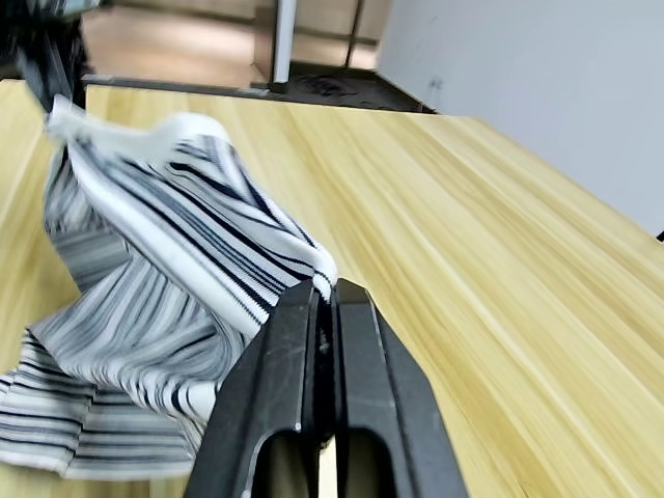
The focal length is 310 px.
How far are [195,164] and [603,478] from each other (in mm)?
395

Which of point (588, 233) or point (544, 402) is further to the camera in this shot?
point (588, 233)

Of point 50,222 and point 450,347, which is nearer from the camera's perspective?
point 50,222

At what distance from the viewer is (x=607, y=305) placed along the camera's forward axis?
44.7 centimetres

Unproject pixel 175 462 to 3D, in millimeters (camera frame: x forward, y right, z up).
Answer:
(198, -97, -122)

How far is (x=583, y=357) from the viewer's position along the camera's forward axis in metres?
0.366

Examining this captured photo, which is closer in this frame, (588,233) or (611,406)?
(611,406)

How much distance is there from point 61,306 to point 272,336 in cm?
31.0

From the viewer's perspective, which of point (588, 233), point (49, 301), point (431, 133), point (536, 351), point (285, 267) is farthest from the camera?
point (431, 133)

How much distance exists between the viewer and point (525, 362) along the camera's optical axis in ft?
1.126

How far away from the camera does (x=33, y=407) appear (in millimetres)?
198

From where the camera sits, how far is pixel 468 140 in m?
0.809

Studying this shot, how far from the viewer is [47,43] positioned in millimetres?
214

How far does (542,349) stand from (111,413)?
1.369 feet

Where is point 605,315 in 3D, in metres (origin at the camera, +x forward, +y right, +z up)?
(0.431, 0.377, -0.066)

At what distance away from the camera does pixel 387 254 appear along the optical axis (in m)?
0.426

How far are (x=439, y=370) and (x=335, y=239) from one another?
207 mm

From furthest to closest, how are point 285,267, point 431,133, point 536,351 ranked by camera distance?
point 431,133
point 536,351
point 285,267

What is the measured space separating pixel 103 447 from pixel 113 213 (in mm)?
151

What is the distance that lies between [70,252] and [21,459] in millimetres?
139

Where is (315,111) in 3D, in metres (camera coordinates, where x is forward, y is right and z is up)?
(0.735, -0.033, 0.365)

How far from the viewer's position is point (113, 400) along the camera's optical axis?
0.213 m

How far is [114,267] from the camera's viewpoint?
24.2cm
